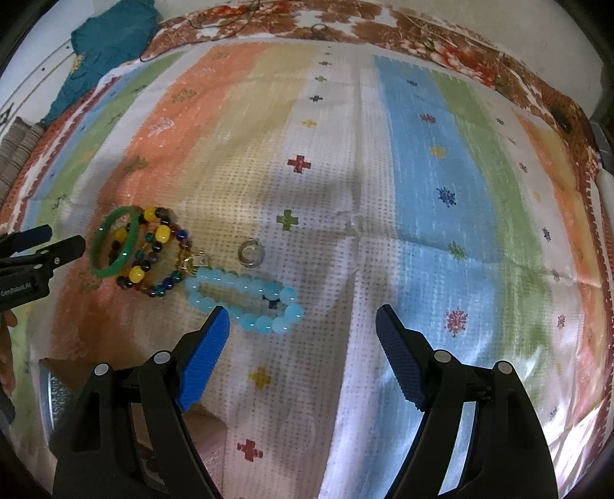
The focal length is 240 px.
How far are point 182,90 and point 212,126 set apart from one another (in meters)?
0.137

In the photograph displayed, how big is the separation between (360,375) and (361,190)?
0.463 ft

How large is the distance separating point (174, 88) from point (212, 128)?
0.157 meters

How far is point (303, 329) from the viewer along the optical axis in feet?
0.488

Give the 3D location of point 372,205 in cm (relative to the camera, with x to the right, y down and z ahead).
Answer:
(5.2, -3.7, 18.2)

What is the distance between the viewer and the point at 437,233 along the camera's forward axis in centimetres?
17.6

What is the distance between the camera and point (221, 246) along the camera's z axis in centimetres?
17.0

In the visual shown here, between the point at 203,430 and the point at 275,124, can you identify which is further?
the point at 275,124

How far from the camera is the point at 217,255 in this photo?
16.8 centimetres

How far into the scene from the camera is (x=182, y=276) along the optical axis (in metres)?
0.162

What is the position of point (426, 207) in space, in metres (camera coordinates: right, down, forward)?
(0.105, -0.039, 0.185)

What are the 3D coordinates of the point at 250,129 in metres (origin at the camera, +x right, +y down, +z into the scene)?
(-0.057, -0.126, 0.216)

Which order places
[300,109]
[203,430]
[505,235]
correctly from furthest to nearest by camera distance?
[300,109], [505,235], [203,430]

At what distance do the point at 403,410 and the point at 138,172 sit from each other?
0.331 metres

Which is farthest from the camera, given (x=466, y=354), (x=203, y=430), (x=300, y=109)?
(x=300, y=109)

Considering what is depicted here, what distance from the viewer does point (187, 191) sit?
18.8cm

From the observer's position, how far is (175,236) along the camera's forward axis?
17.4 centimetres

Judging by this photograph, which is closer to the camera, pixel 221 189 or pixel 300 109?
pixel 221 189

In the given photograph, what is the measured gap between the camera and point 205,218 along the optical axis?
0.585ft

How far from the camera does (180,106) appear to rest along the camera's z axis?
240 mm

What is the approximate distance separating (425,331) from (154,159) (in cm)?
30.6

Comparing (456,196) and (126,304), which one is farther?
(456,196)
